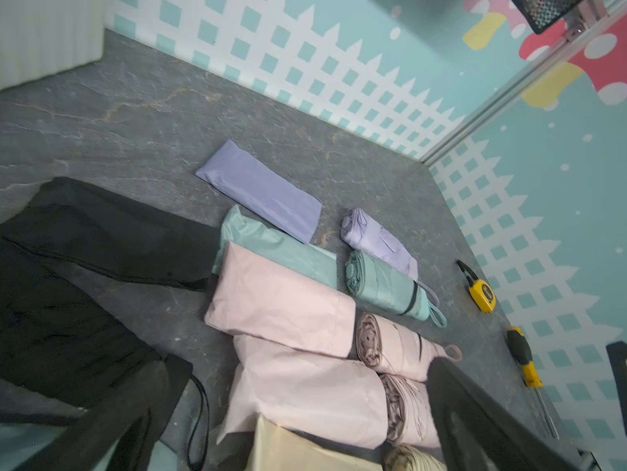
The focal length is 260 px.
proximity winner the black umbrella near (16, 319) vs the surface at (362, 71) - The black umbrella near (16, 319).
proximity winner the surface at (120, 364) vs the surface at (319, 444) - The surface at (120, 364).
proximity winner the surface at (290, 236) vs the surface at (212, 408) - The surface at (212, 408).
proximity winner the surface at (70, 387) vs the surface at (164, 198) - The surface at (70, 387).
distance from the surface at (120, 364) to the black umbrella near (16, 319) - 0.068 m.
